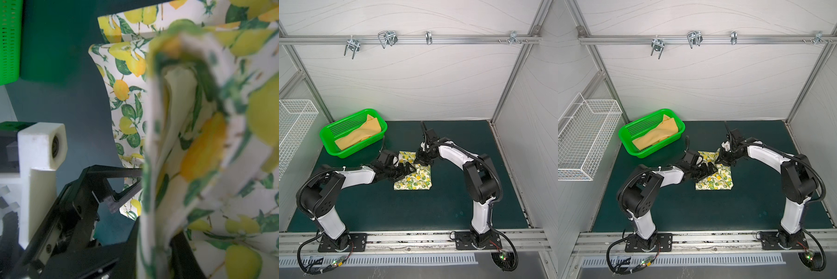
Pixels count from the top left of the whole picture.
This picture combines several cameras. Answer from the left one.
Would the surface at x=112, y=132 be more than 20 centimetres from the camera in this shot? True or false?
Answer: true
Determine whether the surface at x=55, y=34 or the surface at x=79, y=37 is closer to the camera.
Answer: the surface at x=79, y=37
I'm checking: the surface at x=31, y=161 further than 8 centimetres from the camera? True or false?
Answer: true
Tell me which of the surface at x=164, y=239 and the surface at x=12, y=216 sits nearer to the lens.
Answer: the surface at x=164, y=239
